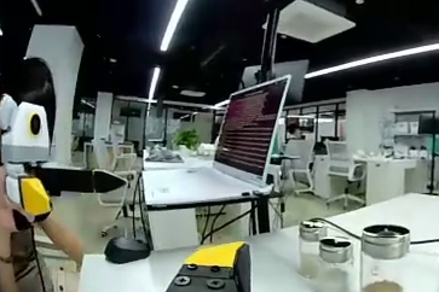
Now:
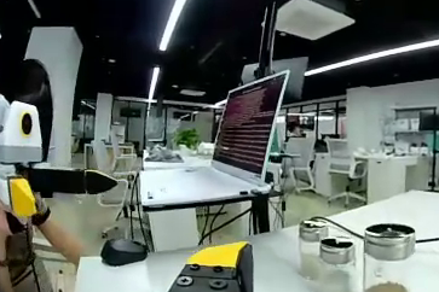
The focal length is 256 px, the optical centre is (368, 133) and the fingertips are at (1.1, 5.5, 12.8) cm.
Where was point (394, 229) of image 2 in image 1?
[390, 229]
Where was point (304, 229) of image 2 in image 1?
[304, 229]
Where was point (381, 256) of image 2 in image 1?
[377, 255]
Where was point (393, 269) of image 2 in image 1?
[389, 268]
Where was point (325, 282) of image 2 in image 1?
[324, 281]
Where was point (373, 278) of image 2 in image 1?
[369, 276]
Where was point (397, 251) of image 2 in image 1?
[392, 250]
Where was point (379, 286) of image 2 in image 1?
[375, 284]
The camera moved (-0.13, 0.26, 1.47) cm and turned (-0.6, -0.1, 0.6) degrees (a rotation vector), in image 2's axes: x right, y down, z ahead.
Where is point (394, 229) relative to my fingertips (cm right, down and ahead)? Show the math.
Same point in image 1: (390, 229)
Lens distortion: small
Corrected for the turn = (390, 229) rotated by (0.6, 0.1, -0.6) degrees = (391, 226)
Disparity in x = 391 - 394 = -3 px, too small to triangulate
Depth ~ 25.9 cm
Right of the camera ~ 2.8 cm
Down from the camera ~ 10.3 cm
From the fingertips = (right, down, depth) - fingertips = (2.8, 10.3, 25.9) - (1.1, 5.5, 12.8) = (1.7, 4.8, 13.1) cm
Between the fingers? no
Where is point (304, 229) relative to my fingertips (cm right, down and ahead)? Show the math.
Same point in image 1: (304, 229)
Lens distortion: small
Corrected for the turn = (304, 229) rotated by (0.6, 0.1, -0.6) degrees = (306, 227)
Disparity in x = 306 - 304 = 2 px, too small to triangulate
Depth ~ 34.8 cm
Right of the camera ~ -9.4 cm
Down from the camera ~ 14.3 cm
From the fingertips = (right, down, depth) - fingertips = (-9.4, 14.3, 34.8) - (1.1, 5.5, 12.8) = (-10.5, 8.8, 22.0) cm
Between the fingers? no
